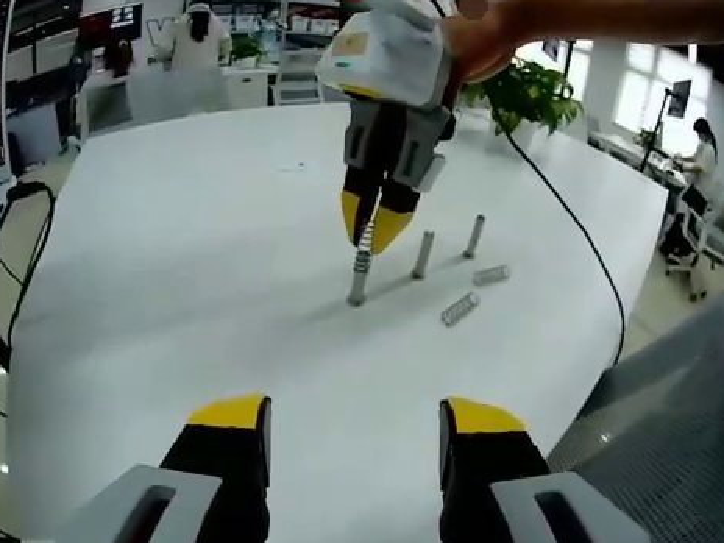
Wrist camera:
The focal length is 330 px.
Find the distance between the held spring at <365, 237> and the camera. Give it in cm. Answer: 28.9 cm.
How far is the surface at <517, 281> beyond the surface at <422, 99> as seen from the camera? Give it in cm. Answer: 20.2 cm.
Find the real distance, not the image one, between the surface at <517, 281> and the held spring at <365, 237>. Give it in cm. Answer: 22.1 cm.
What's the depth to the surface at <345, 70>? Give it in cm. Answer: 16.6 cm.
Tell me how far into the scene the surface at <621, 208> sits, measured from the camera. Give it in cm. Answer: 70.8 cm.
